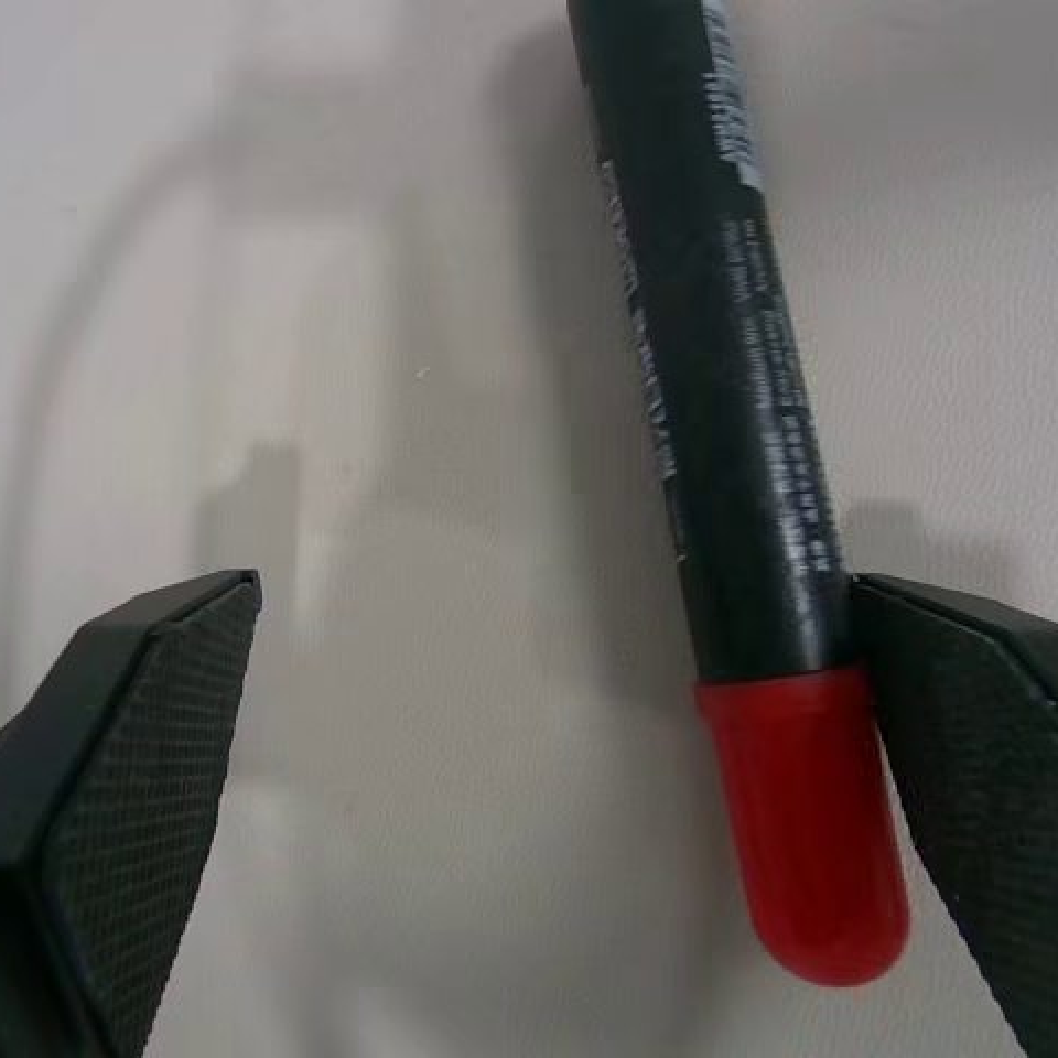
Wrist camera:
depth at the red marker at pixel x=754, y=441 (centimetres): 9.5
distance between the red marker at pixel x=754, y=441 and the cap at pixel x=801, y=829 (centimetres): 4.1
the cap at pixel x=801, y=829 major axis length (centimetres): 3.2
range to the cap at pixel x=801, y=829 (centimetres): 9.0
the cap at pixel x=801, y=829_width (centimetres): 1.7
